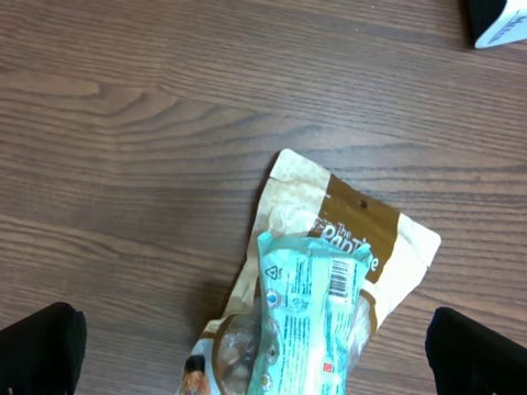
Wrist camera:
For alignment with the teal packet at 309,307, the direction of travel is right.
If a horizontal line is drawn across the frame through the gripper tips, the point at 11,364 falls below it.
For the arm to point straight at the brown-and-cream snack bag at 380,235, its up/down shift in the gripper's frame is 2.8 inches down.
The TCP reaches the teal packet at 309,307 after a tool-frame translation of 1.6 inches right, 3.9 inches down and 4.4 inches forward.
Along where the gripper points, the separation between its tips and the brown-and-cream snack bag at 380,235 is 6.3 inches.
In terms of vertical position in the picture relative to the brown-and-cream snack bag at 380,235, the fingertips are further down.
